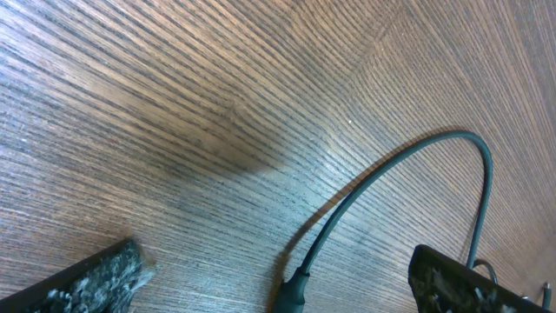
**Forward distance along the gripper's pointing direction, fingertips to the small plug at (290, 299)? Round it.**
approximately 2 centimetres

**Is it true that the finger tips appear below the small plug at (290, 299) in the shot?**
no

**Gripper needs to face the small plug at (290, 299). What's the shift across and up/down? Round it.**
1 centimetre right, 5 centimetres down

